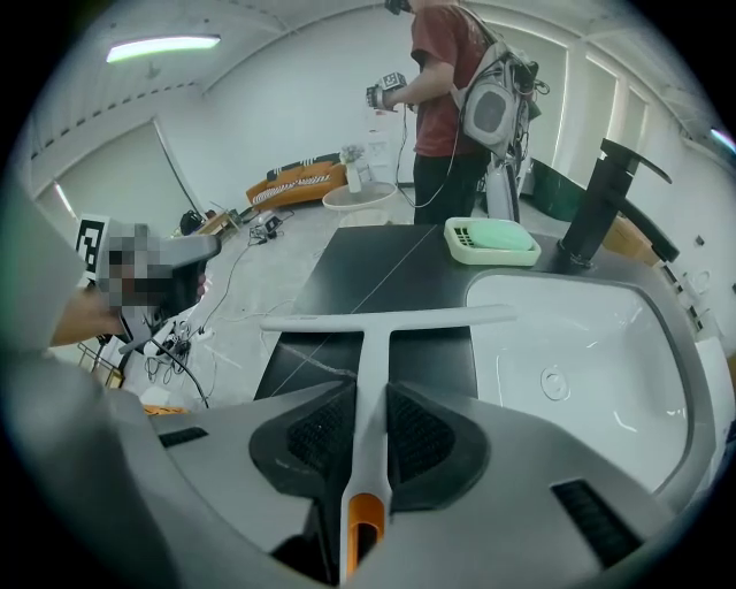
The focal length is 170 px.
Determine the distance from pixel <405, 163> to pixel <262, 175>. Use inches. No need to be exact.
107 in
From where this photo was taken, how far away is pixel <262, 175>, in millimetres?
2684 mm
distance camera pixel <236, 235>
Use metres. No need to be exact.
2.43 m
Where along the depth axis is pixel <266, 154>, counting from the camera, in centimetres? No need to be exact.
235 cm
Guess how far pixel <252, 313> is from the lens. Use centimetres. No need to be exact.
132 cm
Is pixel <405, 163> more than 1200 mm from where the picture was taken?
yes
